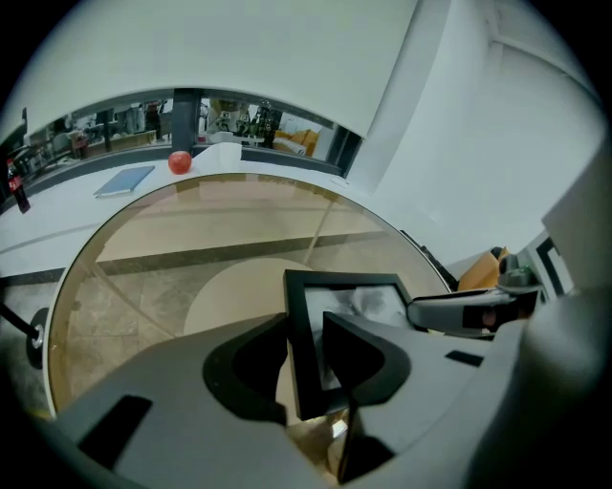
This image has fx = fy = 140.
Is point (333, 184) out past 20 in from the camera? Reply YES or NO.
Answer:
YES
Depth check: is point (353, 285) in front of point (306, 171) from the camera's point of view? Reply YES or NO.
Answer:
YES
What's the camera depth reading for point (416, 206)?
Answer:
46.5 in
